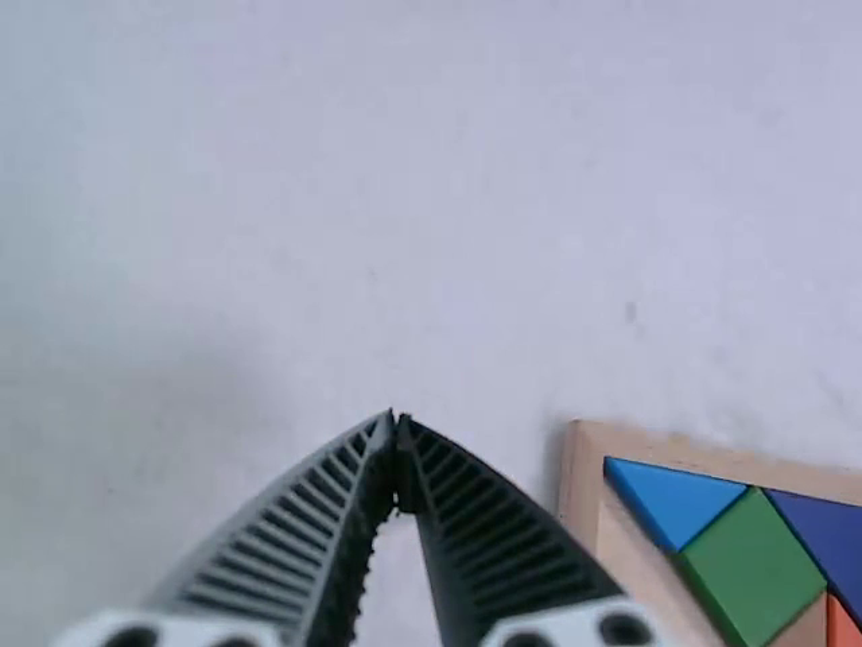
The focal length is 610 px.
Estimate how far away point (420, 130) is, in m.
0.217
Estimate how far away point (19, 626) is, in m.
0.156
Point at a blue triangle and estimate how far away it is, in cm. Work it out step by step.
Pixel: (675, 504)
Edges: (661, 546), (676, 470)
Size in pixels = sqrt((676 - 661)**2 + (546 - 470)**2) = 77 px
Actual size ~ 2.3 cm
Distance = focal length * actual size / size in pixels = 610 * 2.3 / 77 = 18.2 cm
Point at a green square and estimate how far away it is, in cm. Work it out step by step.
Pixel: (752, 578)
Edges: (703, 606), (795, 539)
Size in pixels = sqrt((795 - 703)**2 + (606 - 539)**2) = 114 px
Actual size ~ 3.6 cm
Distance = focal length * actual size / size in pixels = 610 * 3.6 / 114 = 19.3 cm
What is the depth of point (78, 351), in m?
0.178
